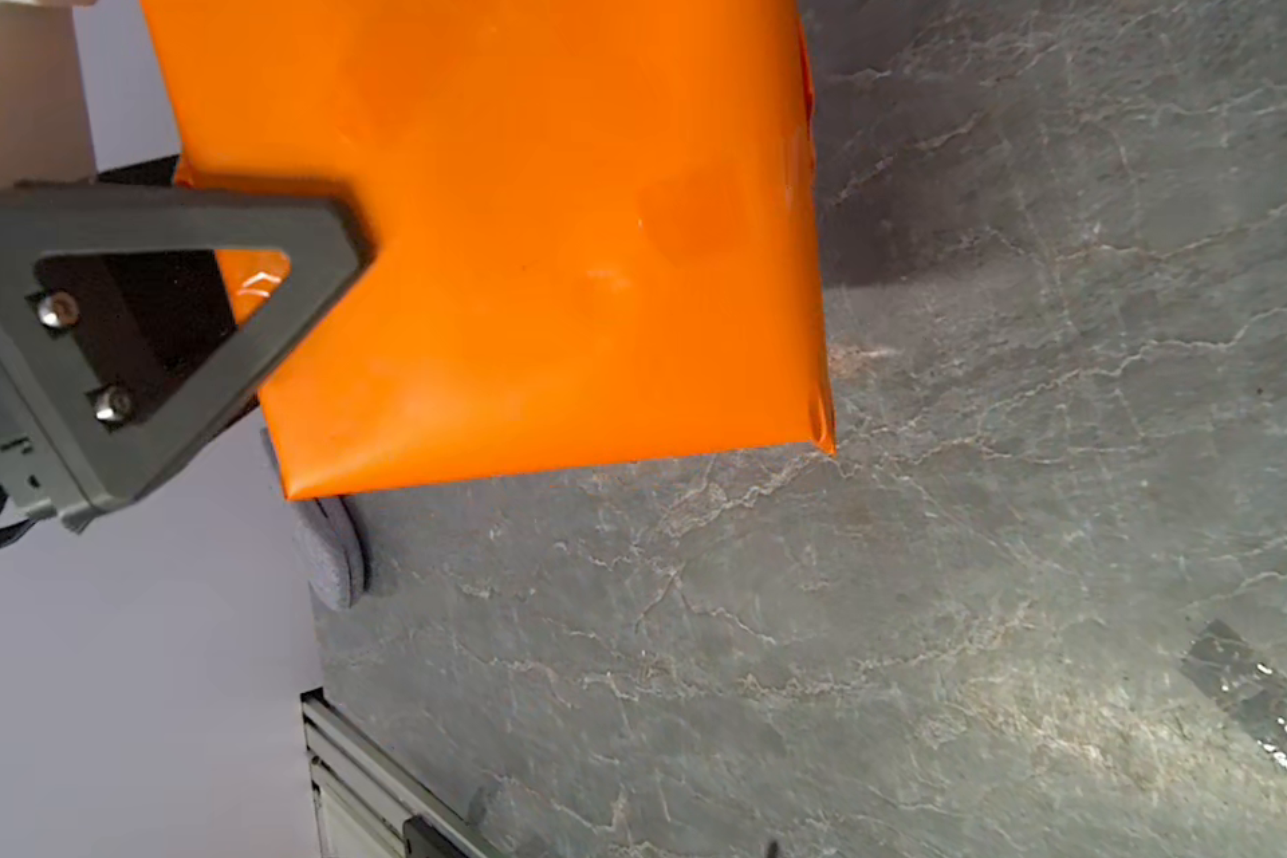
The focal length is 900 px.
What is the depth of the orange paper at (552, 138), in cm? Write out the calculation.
True span ≈ 13.2 cm
Edge pixels: (180, 171), (809, 116)
Span in the image = √((809 - 180)² + (171 - 116)²) = 631 px
Distance from the camera = focal length · true span / span in the image = 900 · 13.2 / 631 = 18.8 cm
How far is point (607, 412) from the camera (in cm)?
20.8
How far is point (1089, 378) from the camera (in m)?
0.239
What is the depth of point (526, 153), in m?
0.188
